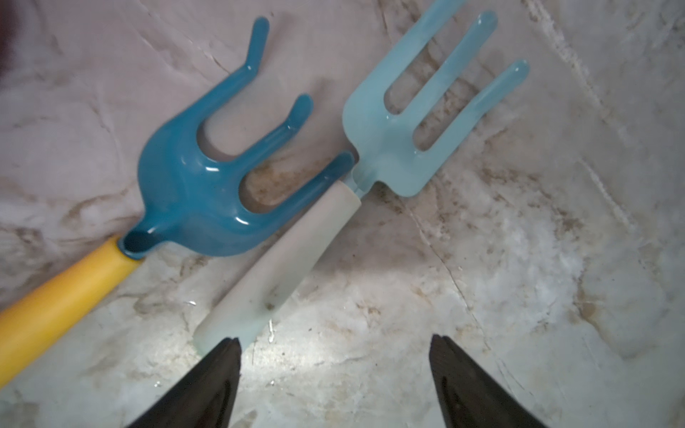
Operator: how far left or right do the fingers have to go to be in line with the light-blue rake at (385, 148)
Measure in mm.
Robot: 25 millimetres to the right.
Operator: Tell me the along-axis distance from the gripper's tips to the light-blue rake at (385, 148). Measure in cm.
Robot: About 6.8 centimetres.
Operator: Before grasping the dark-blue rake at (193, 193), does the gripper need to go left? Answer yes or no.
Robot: Yes.
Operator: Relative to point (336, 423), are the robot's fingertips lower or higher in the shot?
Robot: Higher.
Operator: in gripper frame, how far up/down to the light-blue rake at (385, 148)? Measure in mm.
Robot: 59 millimetres up.
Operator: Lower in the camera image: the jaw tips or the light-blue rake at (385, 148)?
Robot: The jaw tips.
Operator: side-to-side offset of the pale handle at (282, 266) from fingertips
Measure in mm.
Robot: 27 millimetres to the left.
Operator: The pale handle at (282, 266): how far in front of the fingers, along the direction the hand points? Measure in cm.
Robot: About 3.0 centimetres.
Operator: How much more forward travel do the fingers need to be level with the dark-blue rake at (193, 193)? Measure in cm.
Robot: About 4.8 centimetres.
